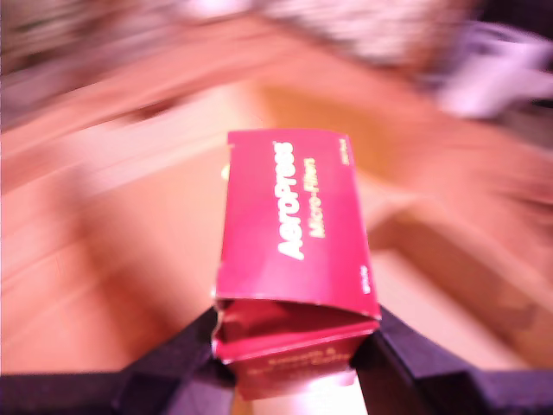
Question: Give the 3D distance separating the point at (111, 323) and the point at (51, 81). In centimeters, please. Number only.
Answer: 30.5

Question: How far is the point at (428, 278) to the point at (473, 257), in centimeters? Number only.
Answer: 5.0

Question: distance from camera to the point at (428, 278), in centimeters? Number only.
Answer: 34.0

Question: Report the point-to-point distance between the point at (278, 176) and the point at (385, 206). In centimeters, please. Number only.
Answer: 23.0

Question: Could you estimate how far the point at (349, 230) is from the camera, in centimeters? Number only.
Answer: 9.7

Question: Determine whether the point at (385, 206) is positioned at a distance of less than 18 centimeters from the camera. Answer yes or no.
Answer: no

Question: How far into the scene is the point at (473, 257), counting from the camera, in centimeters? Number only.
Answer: 29.9

